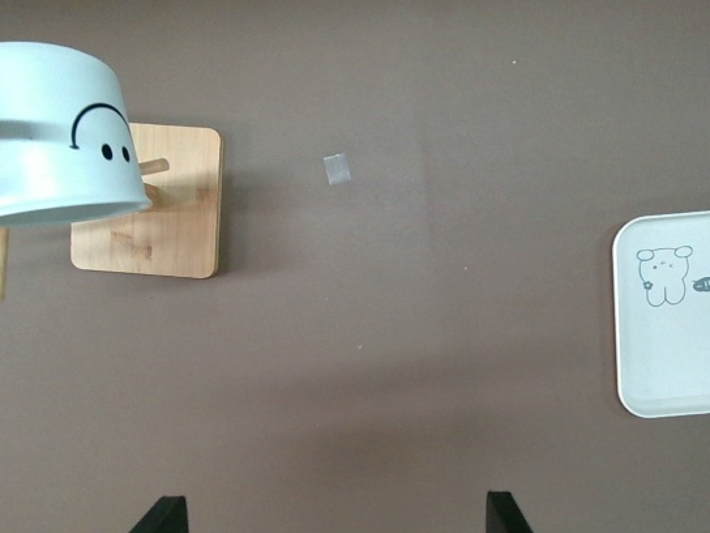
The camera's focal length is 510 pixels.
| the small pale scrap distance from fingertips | 43.8 cm |
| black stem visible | NO |
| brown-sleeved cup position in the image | not in the image |
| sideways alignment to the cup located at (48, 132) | 16.4 cm to the left |
